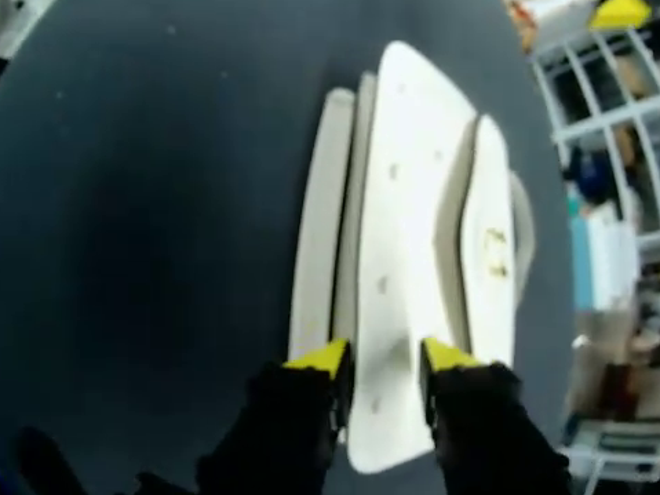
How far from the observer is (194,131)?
5.39 inches

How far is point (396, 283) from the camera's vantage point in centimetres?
12.1

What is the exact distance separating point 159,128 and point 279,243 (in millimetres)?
91

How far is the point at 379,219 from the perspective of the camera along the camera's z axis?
0.12m

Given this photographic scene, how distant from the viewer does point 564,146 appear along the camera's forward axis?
2.18 metres

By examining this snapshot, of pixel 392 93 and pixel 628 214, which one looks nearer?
pixel 392 93

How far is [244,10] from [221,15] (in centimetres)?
1.9

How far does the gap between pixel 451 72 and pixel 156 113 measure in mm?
281

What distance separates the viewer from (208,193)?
0.14m

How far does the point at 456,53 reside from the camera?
268 mm

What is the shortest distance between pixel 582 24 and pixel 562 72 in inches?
32.03

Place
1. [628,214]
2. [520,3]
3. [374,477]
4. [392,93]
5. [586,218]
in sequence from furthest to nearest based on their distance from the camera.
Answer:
[520,3] > [628,214] > [586,218] > [374,477] > [392,93]

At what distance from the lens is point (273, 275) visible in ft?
0.49

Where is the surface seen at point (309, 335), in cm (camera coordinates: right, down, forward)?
(-1.1, 4.4, 14.2)

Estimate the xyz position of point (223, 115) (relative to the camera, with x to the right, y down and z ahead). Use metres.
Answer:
(-0.062, -0.071, 0.145)

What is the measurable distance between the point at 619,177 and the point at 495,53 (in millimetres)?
2574

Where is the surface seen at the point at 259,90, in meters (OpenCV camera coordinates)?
(-0.046, -0.092, 0.156)

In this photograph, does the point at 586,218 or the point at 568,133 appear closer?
the point at 586,218

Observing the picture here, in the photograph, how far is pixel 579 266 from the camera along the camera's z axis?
1192mm

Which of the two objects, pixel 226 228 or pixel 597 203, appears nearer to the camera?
pixel 226 228

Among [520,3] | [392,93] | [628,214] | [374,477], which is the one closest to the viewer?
[392,93]

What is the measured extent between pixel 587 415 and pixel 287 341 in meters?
3.65

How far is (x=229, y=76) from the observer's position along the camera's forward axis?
0.483ft
